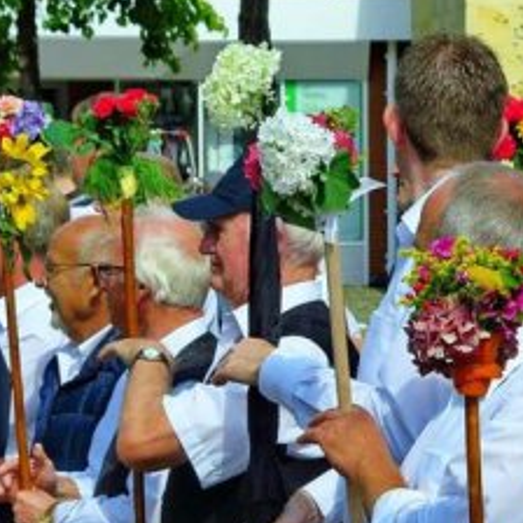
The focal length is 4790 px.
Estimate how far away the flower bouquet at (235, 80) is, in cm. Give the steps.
Edges: (239, 41), (239, 130)
Physical size ~ 19.7 cm
Apparent size = 130 - 41 = 89 px
Distance = focal length * physical size / apparent size = 4790 * 19.7 / 89 = 1060.3 cm
